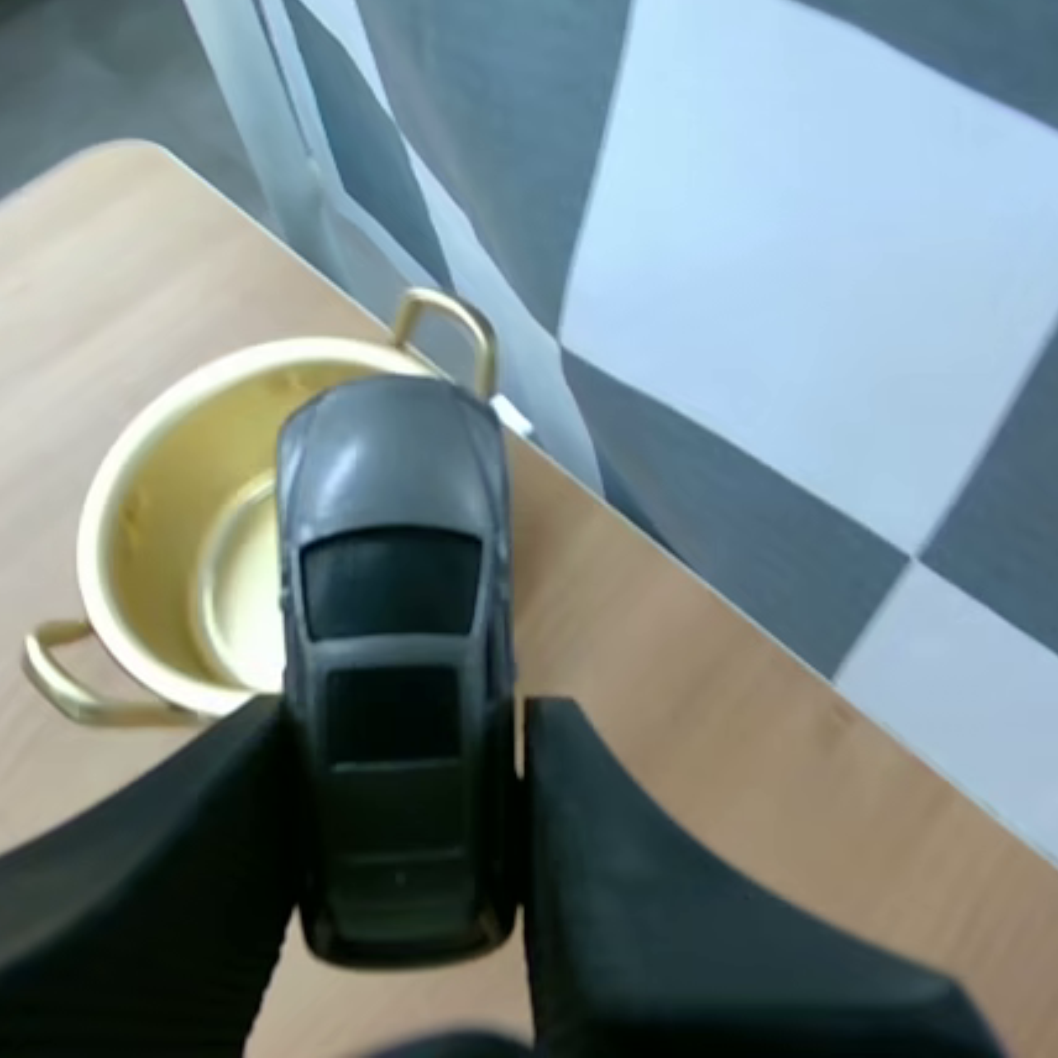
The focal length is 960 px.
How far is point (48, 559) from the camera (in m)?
0.453
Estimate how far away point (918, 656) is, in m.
0.347
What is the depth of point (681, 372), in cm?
35.9
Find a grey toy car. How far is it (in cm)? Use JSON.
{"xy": [389, 611], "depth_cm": 10.4}
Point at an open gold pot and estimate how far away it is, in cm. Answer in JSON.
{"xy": [169, 542], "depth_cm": 41.2}
